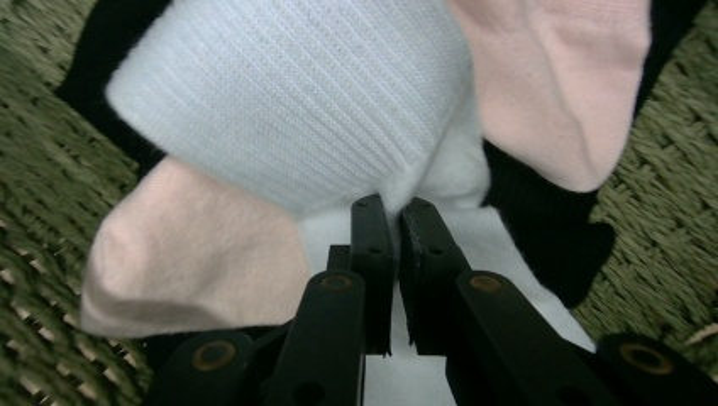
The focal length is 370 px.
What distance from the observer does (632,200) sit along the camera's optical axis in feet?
0.434

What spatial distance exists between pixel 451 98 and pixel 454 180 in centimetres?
1.9

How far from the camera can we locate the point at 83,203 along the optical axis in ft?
0.470

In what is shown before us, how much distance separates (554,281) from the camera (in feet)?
0.366

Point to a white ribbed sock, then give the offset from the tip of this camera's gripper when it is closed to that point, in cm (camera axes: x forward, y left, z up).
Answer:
(288, 109), offset (-4.2, 2.2, 2.5)

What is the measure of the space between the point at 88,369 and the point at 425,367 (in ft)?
0.357

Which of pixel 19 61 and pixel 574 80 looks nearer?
pixel 574 80

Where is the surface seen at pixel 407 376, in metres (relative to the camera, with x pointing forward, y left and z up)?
(0.100, -0.013, -0.047)

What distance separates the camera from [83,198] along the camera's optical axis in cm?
14.3

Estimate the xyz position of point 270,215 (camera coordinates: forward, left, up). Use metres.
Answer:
(0.096, 0.023, -0.003)

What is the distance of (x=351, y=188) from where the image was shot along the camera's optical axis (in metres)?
0.082

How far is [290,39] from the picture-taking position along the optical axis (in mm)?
65

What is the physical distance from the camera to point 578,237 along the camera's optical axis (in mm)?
122

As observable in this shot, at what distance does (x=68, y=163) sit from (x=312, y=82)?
0.413 ft

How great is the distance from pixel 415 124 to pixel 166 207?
0.075m

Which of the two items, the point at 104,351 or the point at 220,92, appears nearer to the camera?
the point at 220,92

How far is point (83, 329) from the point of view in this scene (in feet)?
0.404
